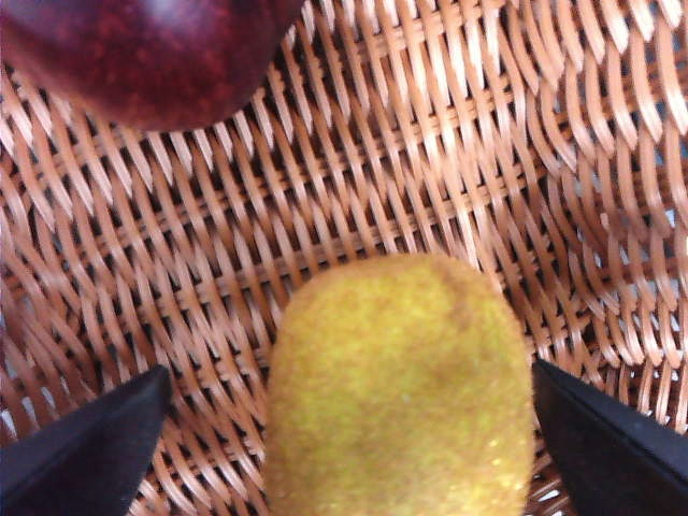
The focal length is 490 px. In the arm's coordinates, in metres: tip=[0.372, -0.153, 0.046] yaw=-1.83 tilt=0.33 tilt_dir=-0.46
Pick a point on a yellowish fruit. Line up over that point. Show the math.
Yellowish fruit: pixel (398, 386)
Spot straight below the gripper: (356, 375)
Error right in the picture ≈ 0.005 m
Error up in the picture ≈ 0.008 m (measured in the arm's xy plane; from this camera angle, the point appears below the landing spot)
Picture right, in the arm's axes = (cos(yaw), sin(yaw)) = (cos(-1.83), sin(-1.83)) = (-0.256, -0.967)
Picture up, in the arm's axes = (-sin(yaw), cos(yaw)) = (0.967, -0.256)
Move = error right * picture right + error up * picture up = 0.005 * (-0.256, -0.967) + 0.008 * (0.967, -0.256) = (0.006, -0.007) m
Target = tip + move = (0.372, -0.153) + (0.006, -0.007) = (0.378, -0.160) m
Length of the move = sqrt(0.006^2 + (-0.007)^2) = 0.009 m
Lined up before moving (within 0.02 m)? 0.009 < 0.02, so yes
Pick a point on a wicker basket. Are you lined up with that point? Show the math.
Wicker basket: pixel (377, 160)
Spot straight below the gripper: (356, 375)
Error right in the picture ≈ 0.008 m
Error up in the picture ≈ 0.056 m
Picture right, in the arm's axes = (cos(yaw), sin(yaw)) = (cos(-1.83), sin(-1.83)) = (-0.256, -0.967)
Picture up, in the arm's axes = (-sin(yaw), cos(yaw)) = (0.967, -0.256)
Move = error right * picture right + error up * picture up = 0.008 * (-0.256, -0.967) + 0.056 * (0.967, -0.256) = (0.052, -0.022) m
Target = tip + move = (0.372, -0.153) + (0.052, -0.022) = (0.424, -0.175) m
Length of the move = sqrt(0.052^2 + (-0.022)^2) = 0.056 m
Lined up (within 0.02 m)? 0.056 >= 0.02, so no
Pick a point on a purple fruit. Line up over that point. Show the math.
Purple fruit: pixel (149, 55)
Spot straight below the gripper: (356, 375)
Error right in the picture ≈ -0.036 m
Error up in the picture ≈ 0.065 m
Picture right, in the arm's axes = (cos(yaw), sin(yaw)) = (cos(-1.83), sin(-1.83)) = (-0.256, -0.967)
Picture up, in the arm's axes = (-sin(yaw), cos(yaw)) = (0.967, -0.256)
Move = error right * picture right + error up * picture up = -0.036 * (-0.256, -0.967) + 0.065 * (0.967, -0.256) = (0.072, 0.018) m
Target = tip + move = (0.372, -0.153) + (0.072, 0.018) = (0.444, -0.135) m
Length of the move = sqrt(0.072^2 + 0.018^2) = 0.074 m
Lined up before moving (within 0.02 m)? 0.074 >= 0.02, so no
